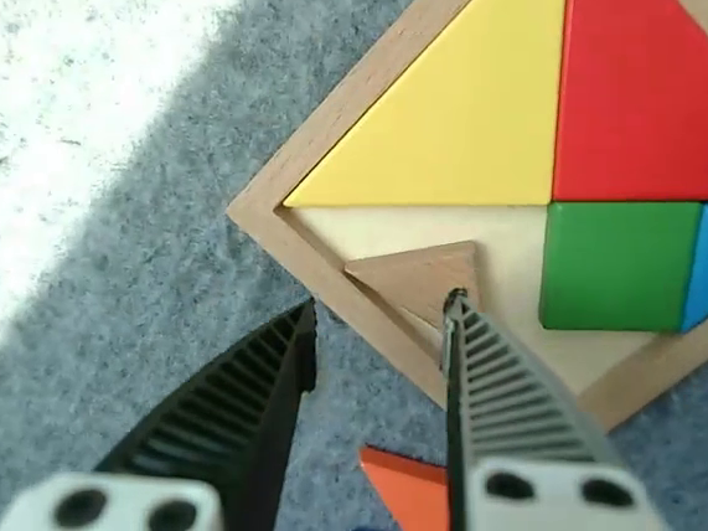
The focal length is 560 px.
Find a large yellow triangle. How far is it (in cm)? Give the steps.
Location: (460, 133)
Endpoints: (415, 59), (550, 186)
Span in pixels = √((550 - 415)² + (186 - 59)²) = 185 px
Real span ≈ 4.5 cm
Depth = focal length × real span / span in pixels = 560 × 4.5 / 185 = 13.6 cm
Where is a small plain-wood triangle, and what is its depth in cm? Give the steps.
Location: (415, 279)
Endpoints: (409, 251), (420, 317)
Span in pixels = √((420 - 409)² + (317 - 251)²) = 67 px
Real span ≈ 1.9 cm
Depth = focal length × real span / span in pixels = 560 × 1.9 / 67 = 15.9 cm
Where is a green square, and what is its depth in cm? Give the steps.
Location: (616, 257)
Endpoints: (544, 264), (690, 267)
Span in pixels = √((690 - 544)² + (267 - 264)²) = 146 px
Real span ≈ 3.5 cm
Depth = focal length × real span / span in pixels = 560 × 3.5 / 146 = 13.4 cm
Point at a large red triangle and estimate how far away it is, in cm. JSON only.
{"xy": [652, 97], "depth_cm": 12.9}
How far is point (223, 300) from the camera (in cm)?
16.6
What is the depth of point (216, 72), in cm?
14.6
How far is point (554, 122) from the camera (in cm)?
13.3
